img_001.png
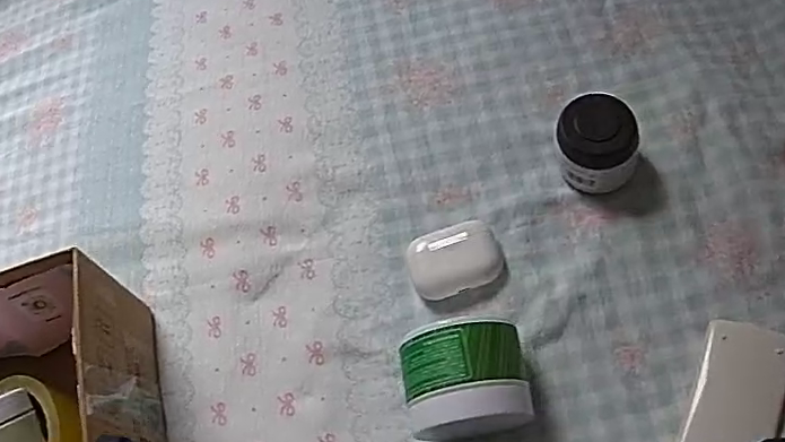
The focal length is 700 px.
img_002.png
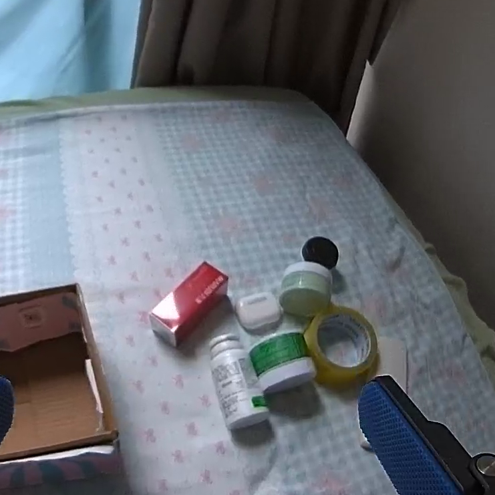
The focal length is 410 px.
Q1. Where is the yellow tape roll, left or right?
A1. right

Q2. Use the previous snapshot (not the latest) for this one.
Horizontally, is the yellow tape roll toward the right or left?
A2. left

